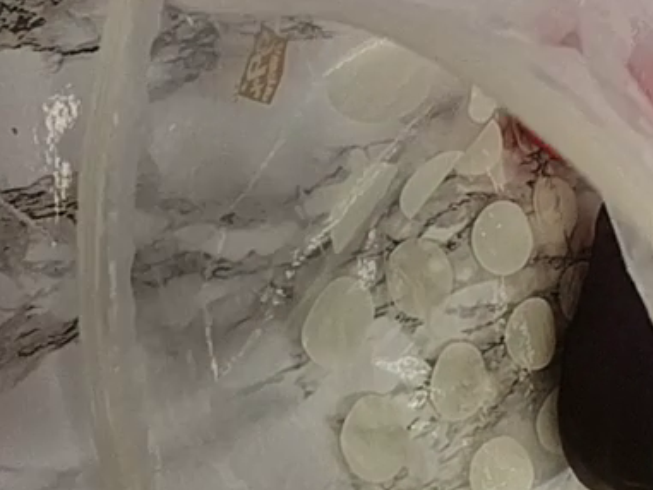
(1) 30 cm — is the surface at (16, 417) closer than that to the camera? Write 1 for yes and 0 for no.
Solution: 1
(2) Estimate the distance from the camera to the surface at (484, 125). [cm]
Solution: 22.8
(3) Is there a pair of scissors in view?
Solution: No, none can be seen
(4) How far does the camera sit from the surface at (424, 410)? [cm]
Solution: 19.8
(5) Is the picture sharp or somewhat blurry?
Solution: Somewhat blurry and hazy
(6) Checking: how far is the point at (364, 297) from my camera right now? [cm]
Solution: 19.2
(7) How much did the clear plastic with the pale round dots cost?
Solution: The photo doesn't show a price, so I can't tell what it cost.
